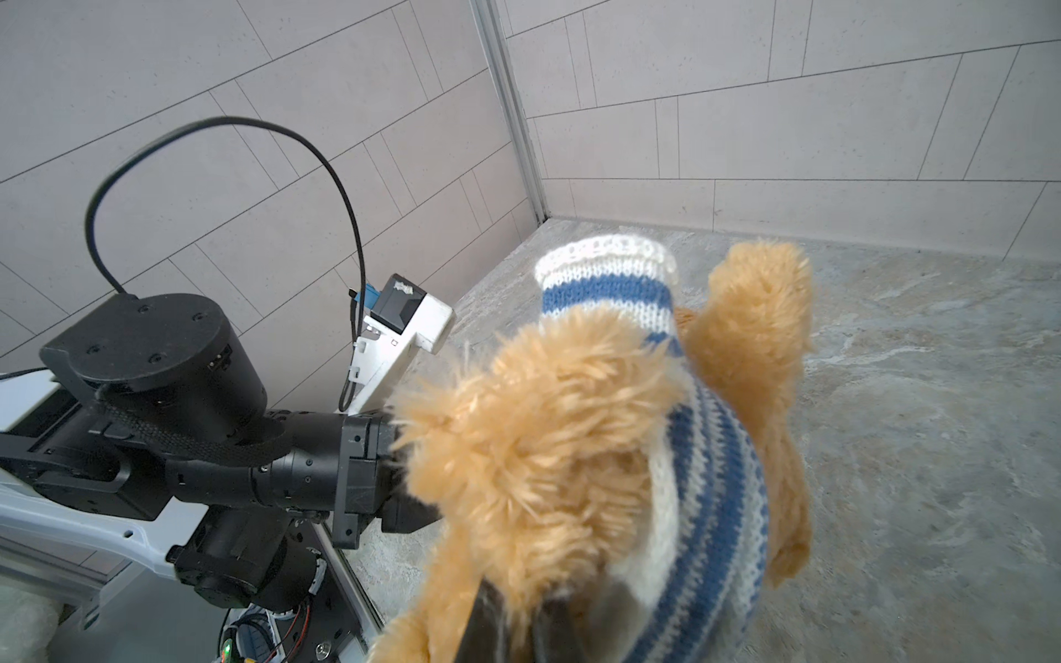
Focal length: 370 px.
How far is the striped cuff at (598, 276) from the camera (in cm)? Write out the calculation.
Actual size ≈ 3.7 cm
Edges: (538, 262), (671, 295)
Apparent size = √((671 − 538)² + (295 − 262)²) = 137 px
Distance from the camera = focal length × actual size / apparent size = 370 × 3.7 / 137 = 10.0 cm
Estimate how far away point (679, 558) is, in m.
0.081
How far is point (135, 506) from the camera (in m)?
0.211
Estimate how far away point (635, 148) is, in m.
0.670
